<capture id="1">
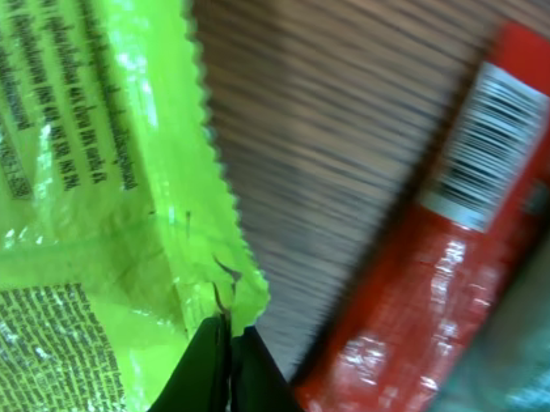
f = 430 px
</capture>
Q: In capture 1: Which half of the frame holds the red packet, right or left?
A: right
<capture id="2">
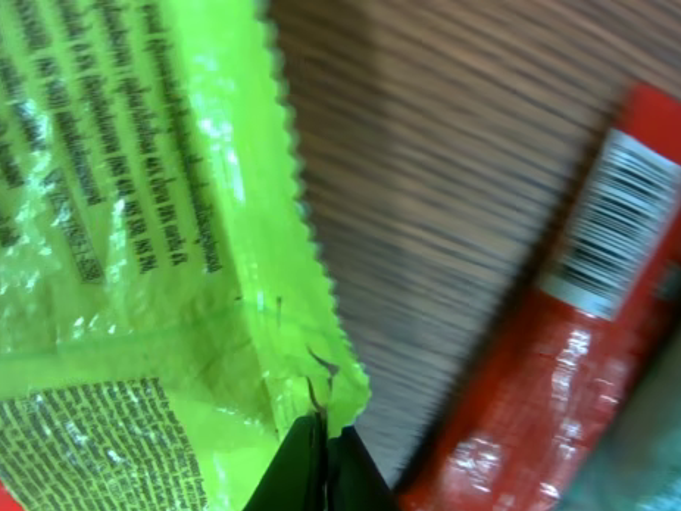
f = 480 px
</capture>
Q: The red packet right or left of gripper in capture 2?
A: right
